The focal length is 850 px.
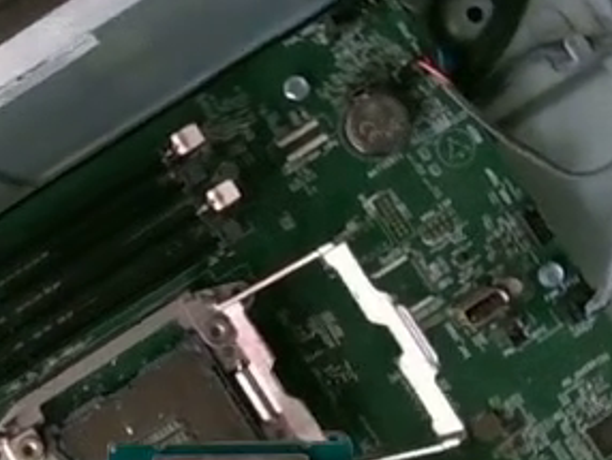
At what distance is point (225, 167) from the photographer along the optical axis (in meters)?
0.273

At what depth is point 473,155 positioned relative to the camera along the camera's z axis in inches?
11.27

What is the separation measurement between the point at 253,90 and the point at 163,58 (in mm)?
60

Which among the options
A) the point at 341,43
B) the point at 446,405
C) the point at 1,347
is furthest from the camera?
the point at 341,43

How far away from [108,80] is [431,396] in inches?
4.54

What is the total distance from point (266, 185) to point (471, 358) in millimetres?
86

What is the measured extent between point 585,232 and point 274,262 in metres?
0.108

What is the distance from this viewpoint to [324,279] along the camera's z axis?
278mm

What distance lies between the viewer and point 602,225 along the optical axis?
1.002 feet

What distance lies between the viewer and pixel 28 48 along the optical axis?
0.402ft

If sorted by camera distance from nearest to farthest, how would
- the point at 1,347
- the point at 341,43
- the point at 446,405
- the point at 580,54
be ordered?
the point at 446,405 < the point at 1,347 < the point at 341,43 < the point at 580,54

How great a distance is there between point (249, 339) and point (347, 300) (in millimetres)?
37

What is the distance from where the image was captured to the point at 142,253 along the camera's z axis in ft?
0.877

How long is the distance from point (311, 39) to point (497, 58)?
0.220 ft

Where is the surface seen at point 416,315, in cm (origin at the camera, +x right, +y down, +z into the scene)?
(3.4, 2.7, 28.1)

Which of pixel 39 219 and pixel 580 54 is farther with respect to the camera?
pixel 580 54

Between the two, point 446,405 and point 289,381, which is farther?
point 289,381

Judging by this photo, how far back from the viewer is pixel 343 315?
0.278 meters

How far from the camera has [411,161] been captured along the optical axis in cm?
28.3

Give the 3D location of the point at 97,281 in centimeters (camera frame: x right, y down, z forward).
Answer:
(-6.6, 1.6, 26.5)

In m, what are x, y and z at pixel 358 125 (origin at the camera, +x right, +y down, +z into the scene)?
(0.016, -0.034, 0.275)

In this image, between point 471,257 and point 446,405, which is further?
point 471,257

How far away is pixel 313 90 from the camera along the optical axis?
0.919 feet
